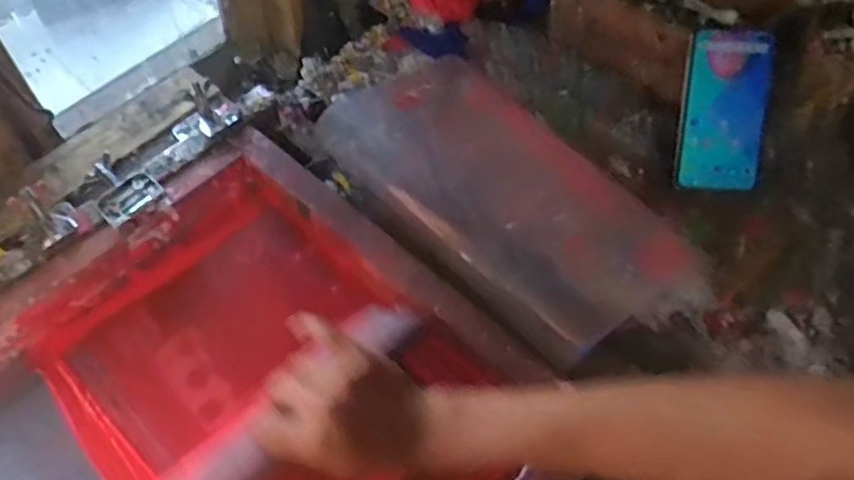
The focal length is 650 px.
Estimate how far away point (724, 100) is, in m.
0.617
